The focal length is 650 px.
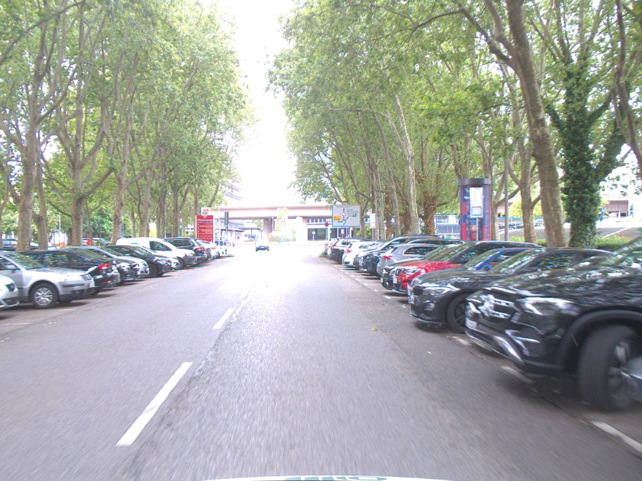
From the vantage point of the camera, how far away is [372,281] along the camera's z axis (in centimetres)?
2381

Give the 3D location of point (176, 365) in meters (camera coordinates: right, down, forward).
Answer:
(-1.76, 1.46, 7.87)

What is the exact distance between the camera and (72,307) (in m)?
16.1

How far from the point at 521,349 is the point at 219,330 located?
226 inches

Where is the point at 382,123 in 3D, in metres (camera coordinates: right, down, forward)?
(4.85, -8.74, 50.81)

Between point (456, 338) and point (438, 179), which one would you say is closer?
point (456, 338)

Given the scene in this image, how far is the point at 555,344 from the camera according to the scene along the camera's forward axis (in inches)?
240

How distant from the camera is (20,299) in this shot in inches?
560

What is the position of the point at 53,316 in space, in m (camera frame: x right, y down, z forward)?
(-5.79, 1.58, 13.90)

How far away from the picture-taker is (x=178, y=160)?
1881 inches

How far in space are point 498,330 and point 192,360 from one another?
3.75m

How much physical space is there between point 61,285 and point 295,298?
5.78 m

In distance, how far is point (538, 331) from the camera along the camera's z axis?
6227 millimetres

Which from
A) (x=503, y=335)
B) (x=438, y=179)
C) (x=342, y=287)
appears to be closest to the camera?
(x=503, y=335)

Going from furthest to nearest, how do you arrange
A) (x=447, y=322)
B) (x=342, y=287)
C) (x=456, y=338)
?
(x=342, y=287) → (x=447, y=322) → (x=456, y=338)

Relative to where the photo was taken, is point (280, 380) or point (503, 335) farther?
point (280, 380)

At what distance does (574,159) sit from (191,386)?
1192 inches

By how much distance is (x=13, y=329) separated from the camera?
11.9m

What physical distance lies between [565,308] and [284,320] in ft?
22.3

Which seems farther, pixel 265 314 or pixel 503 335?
pixel 265 314

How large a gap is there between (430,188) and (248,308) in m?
51.9

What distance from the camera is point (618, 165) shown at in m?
33.1

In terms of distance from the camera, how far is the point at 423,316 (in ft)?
37.1
